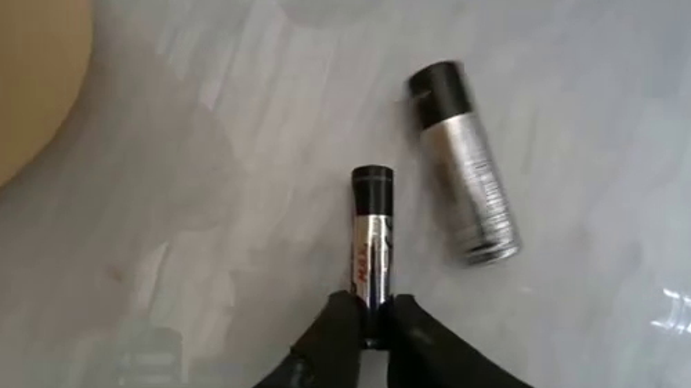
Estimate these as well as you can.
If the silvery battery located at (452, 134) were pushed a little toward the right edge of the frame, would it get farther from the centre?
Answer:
Yes
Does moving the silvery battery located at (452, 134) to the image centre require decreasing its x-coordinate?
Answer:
Yes
